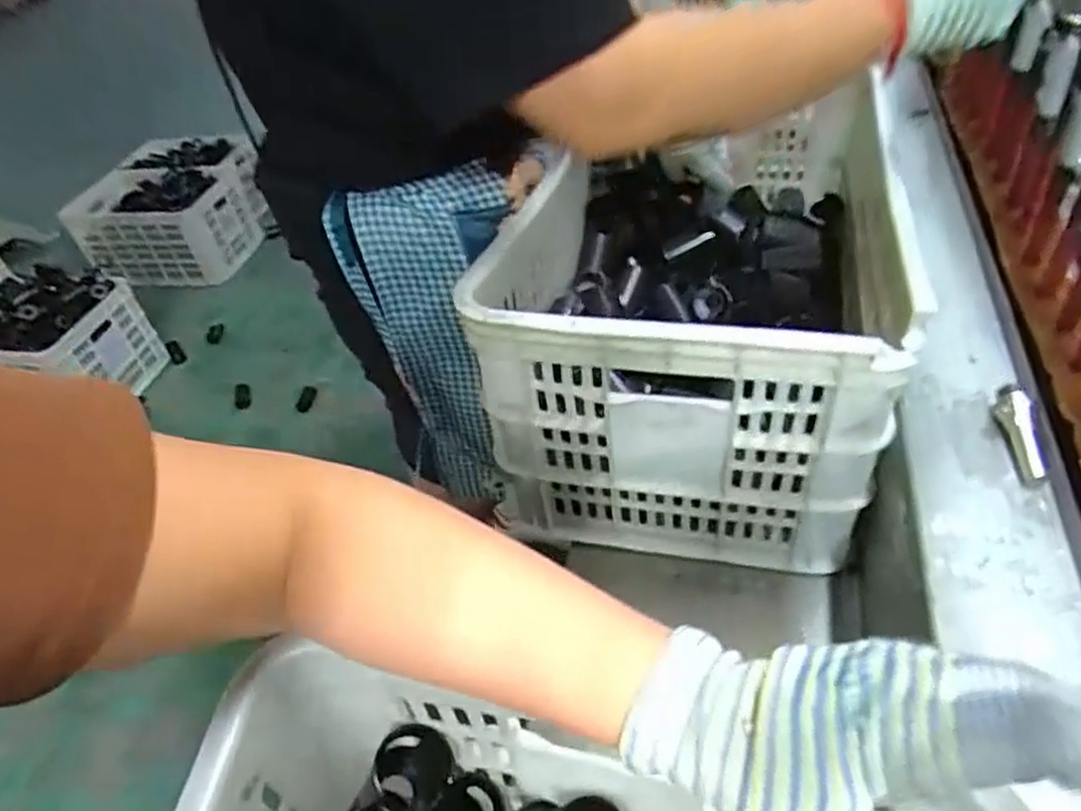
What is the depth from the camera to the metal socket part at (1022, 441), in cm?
52.7
